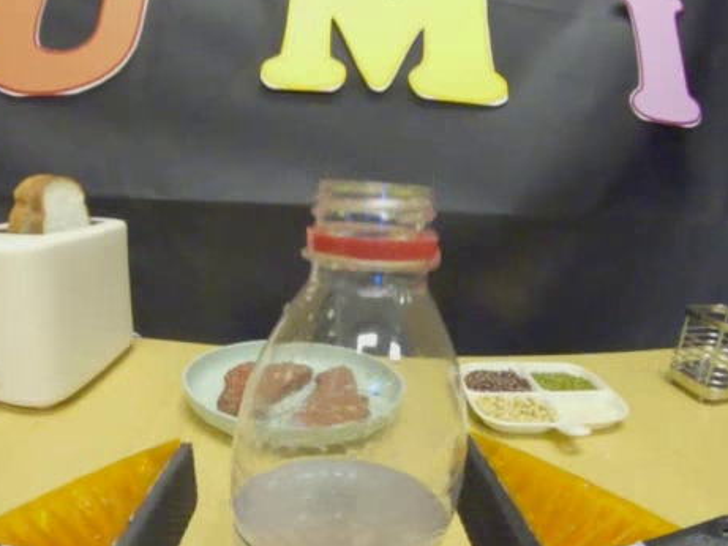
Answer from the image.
[request] Which is more close to camera, the white toaster at column 33, row 310 or pixel column 157, row 273?
(1) the white toaster at column 33, row 310 (2) pixel column 157, row 273
[reply] (1) the white toaster at column 33, row 310
[request] Which is nearer in depth, pixel column 479, row 404 or pixel column 33, row 150?
(1) pixel column 33, row 150 (2) pixel column 479, row 404
[reply] (2) pixel column 479, row 404
[request] For pixel column 675, row 283 and pixel column 106, row 412, whose distance to the camera is larger?
(1) pixel column 106, row 412 (2) pixel column 675, row 283
[reply] (2) pixel column 675, row 283
[request] I want to know how far pixel column 466, row 344 is from the camera.
(1) 69.8 cm (2) 142.1 cm
[reply] (1) 69.8 cm
[request] I want to know how far the white toaster at column 33, row 310 is from pixel column 479, row 404.
(1) 38.5 cm (2) 22.1 cm
[reply] (1) 38.5 cm
[request] I want to know how far pixel column 338, row 73 is from the camera.
(1) 127.2 cm (2) 63.0 cm (3) 31.2 cm (4) 256.6 cm
[reply] (2) 63.0 cm
[request] How distant is pixel column 106, row 412 from pixel column 157, row 273?
(1) 28.2 cm (2) 13.0 cm (3) 2.8 cm (4) 6.0 cm
[reply] (1) 28.2 cm
[request] Taking depth into account, what's the distance between pixel column 338, row 73 and pixel column 33, row 150?
(1) 42.9 cm (2) 105.3 cm (3) 27.4 cm (4) 67.2 cm
[reply] (1) 42.9 cm
